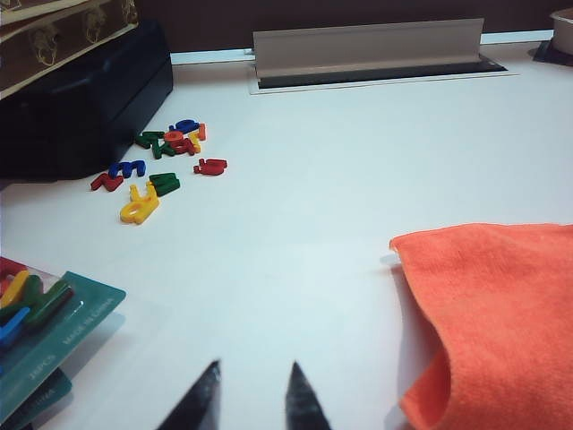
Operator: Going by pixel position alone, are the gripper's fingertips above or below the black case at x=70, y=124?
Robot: below
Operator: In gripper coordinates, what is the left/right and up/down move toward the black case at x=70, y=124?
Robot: left 19.3 cm and down 2.6 cm
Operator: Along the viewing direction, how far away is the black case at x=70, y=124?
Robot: 36.5 cm
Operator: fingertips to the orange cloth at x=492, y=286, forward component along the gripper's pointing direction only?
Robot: 12.6 cm
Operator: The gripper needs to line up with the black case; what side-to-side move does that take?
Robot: left 19.3 cm
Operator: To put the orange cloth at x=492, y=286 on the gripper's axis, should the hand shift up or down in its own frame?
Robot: down
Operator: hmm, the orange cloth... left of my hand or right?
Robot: right
